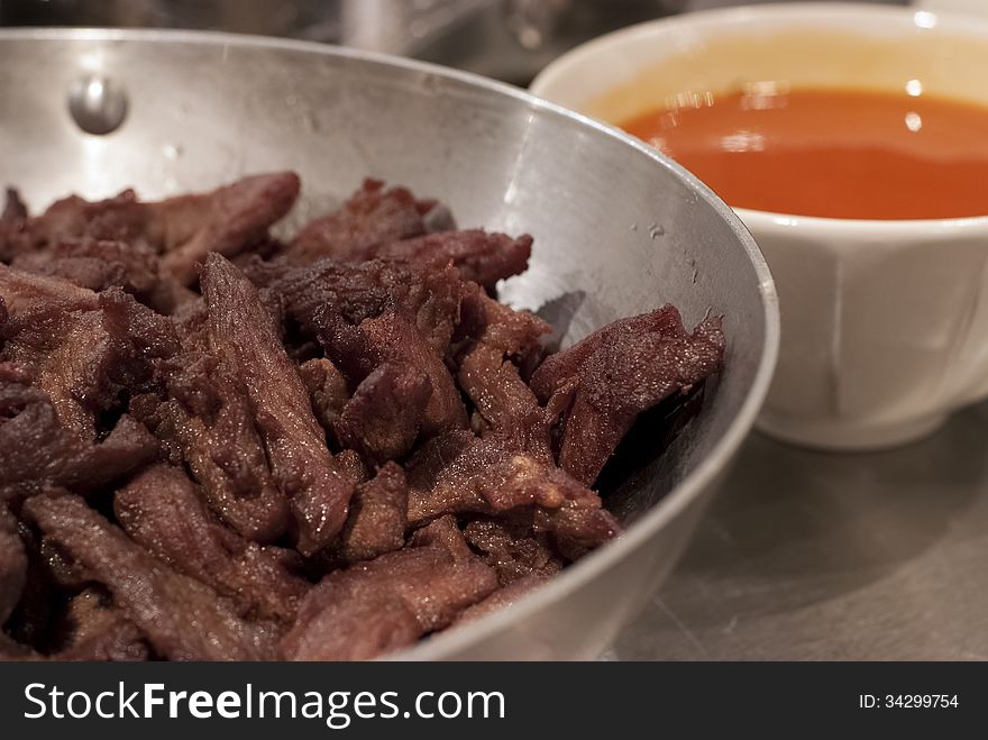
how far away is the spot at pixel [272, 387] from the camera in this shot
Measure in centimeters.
~32.3 centimeters
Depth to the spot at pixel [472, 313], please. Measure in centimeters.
~35.3 centimeters
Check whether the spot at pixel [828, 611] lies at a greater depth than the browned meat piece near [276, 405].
Yes
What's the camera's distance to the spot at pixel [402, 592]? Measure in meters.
~0.296 meters
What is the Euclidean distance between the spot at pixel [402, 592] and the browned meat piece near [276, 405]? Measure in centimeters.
~5.1 centimeters
